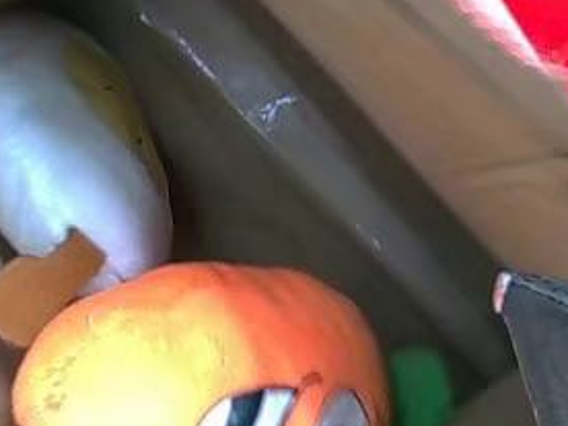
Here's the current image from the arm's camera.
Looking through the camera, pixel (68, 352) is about 16 centimeters away.
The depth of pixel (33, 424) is 15 centimeters.
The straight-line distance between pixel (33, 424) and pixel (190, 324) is 4 centimeters.
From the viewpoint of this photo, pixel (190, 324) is 16 centimeters away.
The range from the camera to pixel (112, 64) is 22 centimeters.
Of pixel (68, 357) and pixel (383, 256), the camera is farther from pixel (383, 256).
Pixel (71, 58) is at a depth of 21 centimeters.
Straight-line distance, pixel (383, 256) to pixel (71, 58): 10 centimeters.
